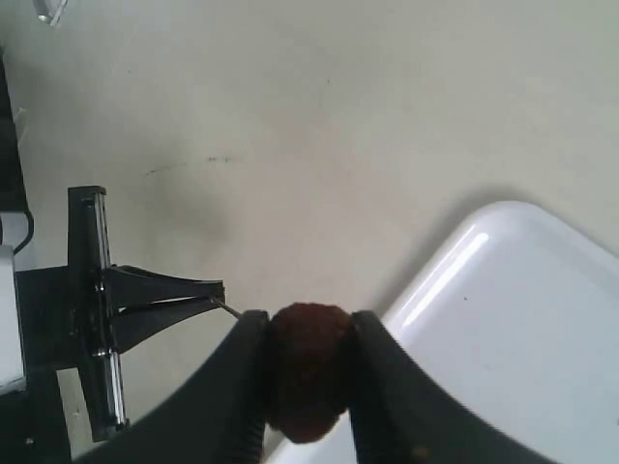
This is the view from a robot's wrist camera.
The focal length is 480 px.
- Going by depth from the camera, is the spot at pixel (602, 51) the nearer one relative to the spot at pixel (300, 198)? (yes/no)
- yes
- What depth does the camera see the spot at pixel (143, 227) at in centimeters? Use a full sentence.
- The spot at pixel (143, 227) is at a depth of 52.9 cm.
- Distance of the spot at pixel (269, 45) relative to the spot at pixel (244, 87) in centimeters? Use a full sentence.
- The 3D distance between the spot at pixel (244, 87) and the spot at pixel (269, 45) comes to 4.6 cm.
- Please report the distance between the lens and the spot at pixel (244, 87). Give it in centimeters. Use a full sentence.
- Looking through the camera, the spot at pixel (244, 87) is about 46.7 cm away.
- Estimate the distance between the camera and the spot at pixel (476, 137). Give it in centimeters. Use a full sentence.
- The camera's distance to the spot at pixel (476, 137) comes out to 28.4 cm.
- how about the spot at pixel (269, 45), is it farther than 23 cm from the camera
(yes/no)
- yes
